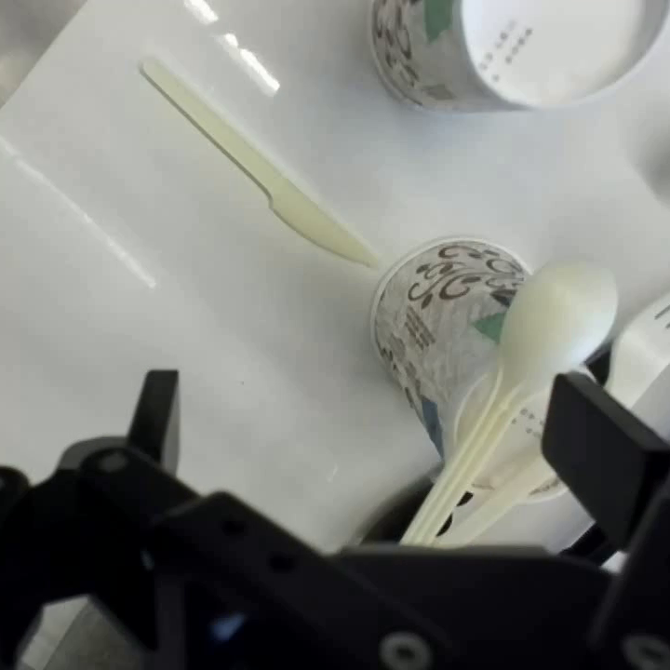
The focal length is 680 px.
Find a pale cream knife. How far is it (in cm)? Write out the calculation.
Location: (292, 206)
Edges: (141, 69), (357, 262)
Span in the image = √((357 − 141)² + (262 − 69)²) = 290 px
Physical span ≈ 14.1 cm
Depth = focal length × physical span ÷ span in the image = 680 × 14.1 ÷ 290 = 33.1 cm
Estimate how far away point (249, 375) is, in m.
0.380
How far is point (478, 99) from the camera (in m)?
0.229
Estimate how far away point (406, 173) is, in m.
0.331
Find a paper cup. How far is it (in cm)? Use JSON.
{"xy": [471, 54], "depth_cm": 20.6}
